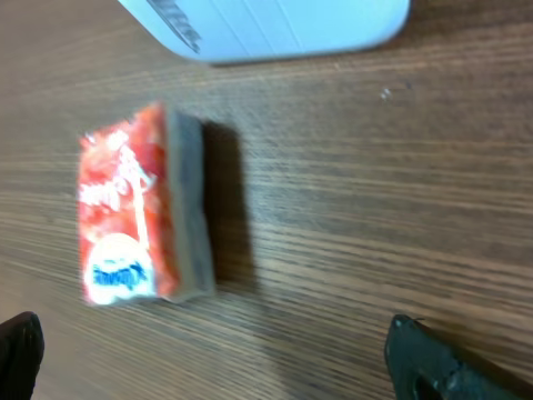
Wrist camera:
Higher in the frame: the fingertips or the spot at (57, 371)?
The fingertips.
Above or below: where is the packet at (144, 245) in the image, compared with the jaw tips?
Above.
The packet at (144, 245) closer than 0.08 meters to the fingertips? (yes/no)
Yes.
